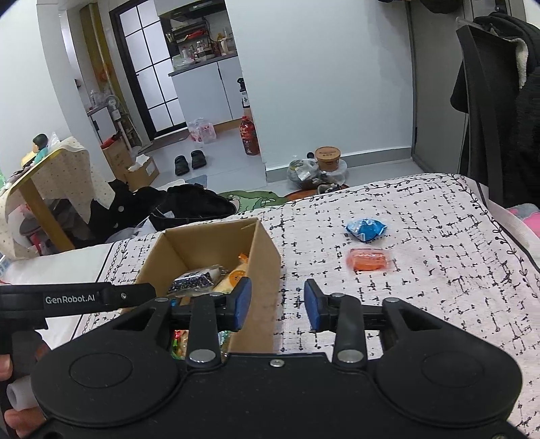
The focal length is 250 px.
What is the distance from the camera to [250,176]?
160.5 cm

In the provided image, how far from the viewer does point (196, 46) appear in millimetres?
2077

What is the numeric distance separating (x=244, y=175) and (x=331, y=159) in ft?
2.043

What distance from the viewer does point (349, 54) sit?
106.4 cm

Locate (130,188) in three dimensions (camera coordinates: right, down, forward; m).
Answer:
(-1.159, -0.271, 1.724)

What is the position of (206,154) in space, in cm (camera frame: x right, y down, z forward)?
(-62.0, -58.8, 206.7)

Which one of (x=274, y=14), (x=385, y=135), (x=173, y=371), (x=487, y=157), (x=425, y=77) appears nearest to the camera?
(x=173, y=371)

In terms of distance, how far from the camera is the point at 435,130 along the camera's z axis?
1092 mm

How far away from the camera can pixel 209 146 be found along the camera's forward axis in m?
2.217

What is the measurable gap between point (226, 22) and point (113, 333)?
3093 mm

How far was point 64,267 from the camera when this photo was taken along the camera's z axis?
19.41 inches

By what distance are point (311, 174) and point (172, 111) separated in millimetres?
2408

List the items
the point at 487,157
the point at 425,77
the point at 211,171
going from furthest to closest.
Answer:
the point at 211,171 > the point at 425,77 > the point at 487,157

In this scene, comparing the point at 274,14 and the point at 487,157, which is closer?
the point at 487,157

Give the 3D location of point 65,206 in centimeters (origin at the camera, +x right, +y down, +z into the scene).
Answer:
(-128.0, -9.8, 111.9)

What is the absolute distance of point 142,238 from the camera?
0.505 meters

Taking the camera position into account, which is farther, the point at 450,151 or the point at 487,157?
the point at 450,151

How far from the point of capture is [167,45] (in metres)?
2.196

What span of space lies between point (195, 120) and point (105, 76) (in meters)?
1.541

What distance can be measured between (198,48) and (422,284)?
8.929 feet

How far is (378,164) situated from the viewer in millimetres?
1445

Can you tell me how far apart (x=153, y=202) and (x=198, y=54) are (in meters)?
1.684

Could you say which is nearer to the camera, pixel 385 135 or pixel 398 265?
pixel 398 265
